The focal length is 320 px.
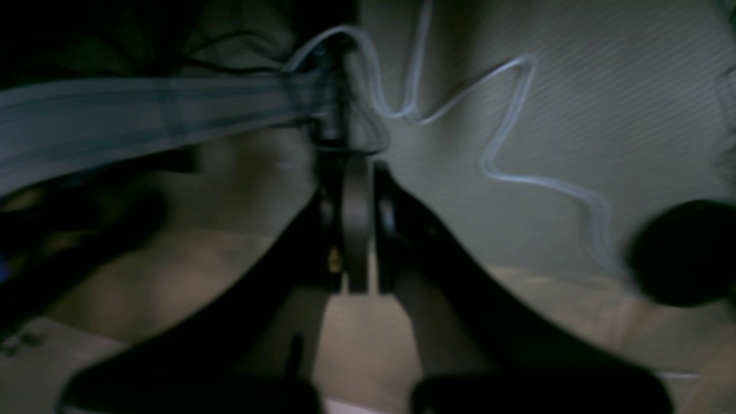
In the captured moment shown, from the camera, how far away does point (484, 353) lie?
0.051 m

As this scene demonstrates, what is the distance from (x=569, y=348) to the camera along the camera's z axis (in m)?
0.051

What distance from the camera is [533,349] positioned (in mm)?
51
